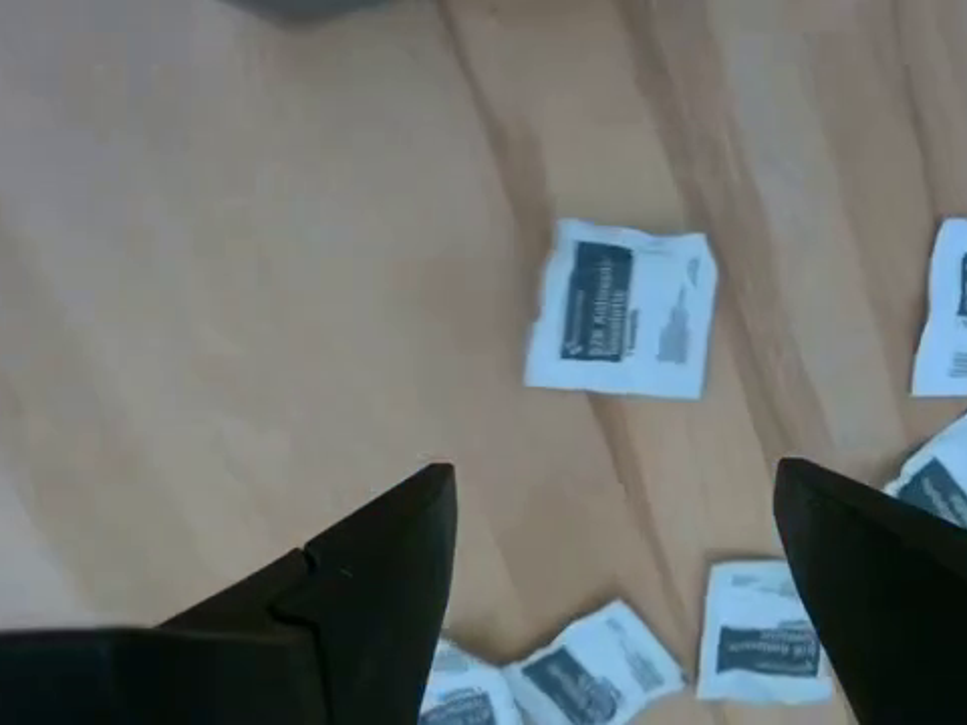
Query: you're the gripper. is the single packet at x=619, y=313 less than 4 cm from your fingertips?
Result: No.
